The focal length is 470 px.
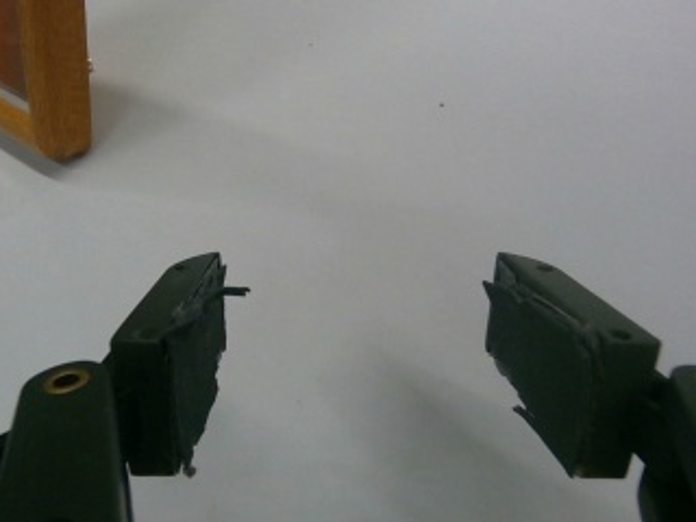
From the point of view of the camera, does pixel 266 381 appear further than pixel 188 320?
Yes

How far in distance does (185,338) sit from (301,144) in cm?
13.9

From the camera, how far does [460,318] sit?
0.486 feet

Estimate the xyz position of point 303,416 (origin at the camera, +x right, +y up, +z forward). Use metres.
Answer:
(-0.013, -0.043, 0.130)

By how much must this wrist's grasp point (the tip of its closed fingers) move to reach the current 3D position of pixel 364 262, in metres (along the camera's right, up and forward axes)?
(0.004, 0.008, 0.049)

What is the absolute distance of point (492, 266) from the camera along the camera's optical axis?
0.158m

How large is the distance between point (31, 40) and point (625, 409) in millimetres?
215

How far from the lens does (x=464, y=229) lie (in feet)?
0.553

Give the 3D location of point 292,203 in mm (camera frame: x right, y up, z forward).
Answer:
(-21, 22, 179)

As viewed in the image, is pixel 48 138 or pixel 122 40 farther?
pixel 122 40

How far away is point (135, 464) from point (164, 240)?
0.364 feet

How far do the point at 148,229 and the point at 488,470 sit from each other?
0.138 metres

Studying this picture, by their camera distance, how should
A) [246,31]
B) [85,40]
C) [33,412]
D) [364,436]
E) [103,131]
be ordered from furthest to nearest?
1. [246,31]
2. [103,131]
3. [85,40]
4. [364,436]
5. [33,412]

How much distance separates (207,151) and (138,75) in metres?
0.079

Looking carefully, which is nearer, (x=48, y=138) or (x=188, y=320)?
(x=188, y=320)

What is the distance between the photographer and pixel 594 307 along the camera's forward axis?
0.254 ft

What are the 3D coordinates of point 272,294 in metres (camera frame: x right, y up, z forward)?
(-0.025, -0.011, 0.155)

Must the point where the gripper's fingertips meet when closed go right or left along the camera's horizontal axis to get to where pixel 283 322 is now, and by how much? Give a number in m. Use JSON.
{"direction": "left", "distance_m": 0.022}

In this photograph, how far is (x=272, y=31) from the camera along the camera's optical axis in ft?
0.842

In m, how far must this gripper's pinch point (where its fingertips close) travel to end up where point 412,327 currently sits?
0.040

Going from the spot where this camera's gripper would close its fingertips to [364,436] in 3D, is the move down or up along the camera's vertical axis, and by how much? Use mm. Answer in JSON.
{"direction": "down", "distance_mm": 39}

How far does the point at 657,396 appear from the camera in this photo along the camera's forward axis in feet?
0.228

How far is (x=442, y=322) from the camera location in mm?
147

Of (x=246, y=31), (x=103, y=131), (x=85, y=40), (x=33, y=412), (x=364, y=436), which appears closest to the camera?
(x=33, y=412)

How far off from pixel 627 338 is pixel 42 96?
0.691 ft

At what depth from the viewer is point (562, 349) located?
77 mm

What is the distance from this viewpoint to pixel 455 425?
0.423 feet
